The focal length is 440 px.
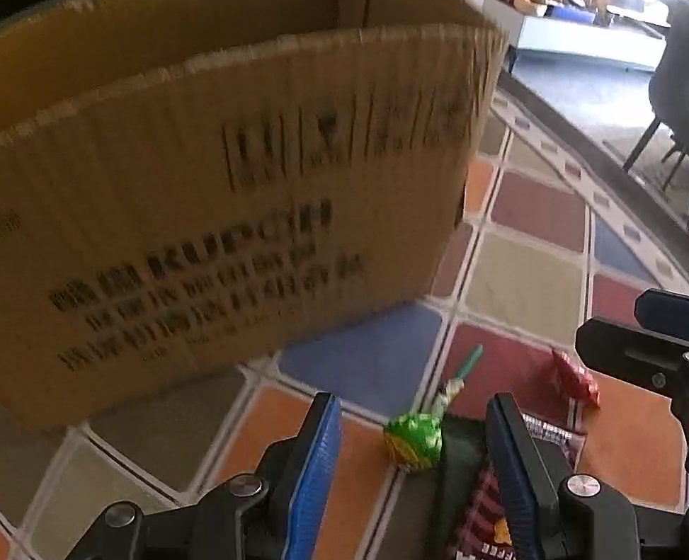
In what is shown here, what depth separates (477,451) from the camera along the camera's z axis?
6.59 inches

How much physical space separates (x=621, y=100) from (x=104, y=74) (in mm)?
2703

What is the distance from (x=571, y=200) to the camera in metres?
0.291

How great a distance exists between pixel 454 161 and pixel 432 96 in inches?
1.32

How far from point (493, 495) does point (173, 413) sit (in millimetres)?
147

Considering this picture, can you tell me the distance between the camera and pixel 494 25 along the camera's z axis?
118mm

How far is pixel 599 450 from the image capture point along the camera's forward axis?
17.4cm

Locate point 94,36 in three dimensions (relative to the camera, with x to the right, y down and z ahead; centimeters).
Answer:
(-13.6, -12.5, 17.5)

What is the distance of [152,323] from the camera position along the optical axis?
0.501 ft

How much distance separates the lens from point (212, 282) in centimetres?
15.0

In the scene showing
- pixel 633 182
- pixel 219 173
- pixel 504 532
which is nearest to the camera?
pixel 219 173

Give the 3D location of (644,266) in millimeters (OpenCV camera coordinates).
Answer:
(206, -11, 250)

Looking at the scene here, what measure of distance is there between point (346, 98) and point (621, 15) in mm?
3222

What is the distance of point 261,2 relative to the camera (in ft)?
0.661

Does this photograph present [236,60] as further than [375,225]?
No

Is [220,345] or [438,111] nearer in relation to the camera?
[438,111]

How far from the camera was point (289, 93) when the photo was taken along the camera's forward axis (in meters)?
0.105
